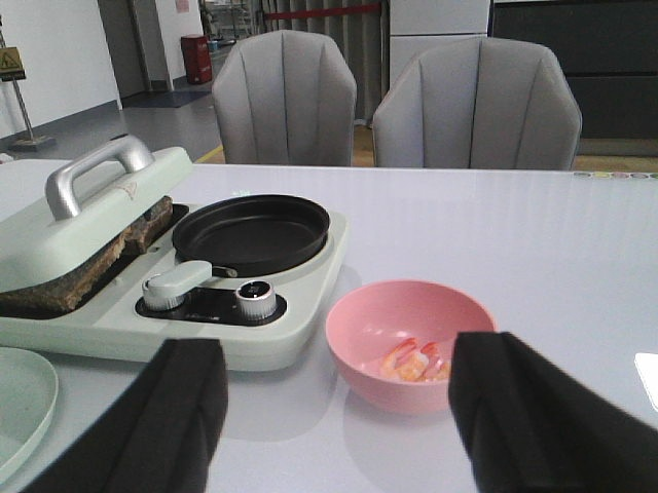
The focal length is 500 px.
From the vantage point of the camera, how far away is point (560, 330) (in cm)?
48.0

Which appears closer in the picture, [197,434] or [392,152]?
[197,434]

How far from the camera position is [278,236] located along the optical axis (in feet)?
1.84

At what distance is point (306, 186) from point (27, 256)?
509 mm

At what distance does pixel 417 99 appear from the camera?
1288 millimetres

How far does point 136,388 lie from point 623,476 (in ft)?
0.25

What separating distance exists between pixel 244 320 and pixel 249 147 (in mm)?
1451

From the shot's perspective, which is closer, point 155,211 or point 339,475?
point 339,475

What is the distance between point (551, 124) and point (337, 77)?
757 mm

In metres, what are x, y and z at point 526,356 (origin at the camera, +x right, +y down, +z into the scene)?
(0.037, 0.023, 0.094)

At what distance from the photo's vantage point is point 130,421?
80 mm

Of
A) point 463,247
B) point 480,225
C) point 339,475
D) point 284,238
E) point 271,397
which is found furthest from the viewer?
point 480,225

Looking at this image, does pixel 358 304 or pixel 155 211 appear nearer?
pixel 358 304

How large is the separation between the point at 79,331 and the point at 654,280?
569 millimetres

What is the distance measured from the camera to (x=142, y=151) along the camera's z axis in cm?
53.2

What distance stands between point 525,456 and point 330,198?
73.1cm

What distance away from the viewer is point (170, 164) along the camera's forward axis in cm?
56.0

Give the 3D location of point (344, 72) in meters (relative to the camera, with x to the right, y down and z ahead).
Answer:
(0.062, -0.538, 1.685)

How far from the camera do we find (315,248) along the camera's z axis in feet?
1.62

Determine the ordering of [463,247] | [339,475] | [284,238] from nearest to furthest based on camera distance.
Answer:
[339,475], [284,238], [463,247]

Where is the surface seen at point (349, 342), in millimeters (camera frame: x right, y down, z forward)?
(19, 90, 421)

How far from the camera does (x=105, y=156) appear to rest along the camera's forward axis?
19.32 inches

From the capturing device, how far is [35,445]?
0.36m
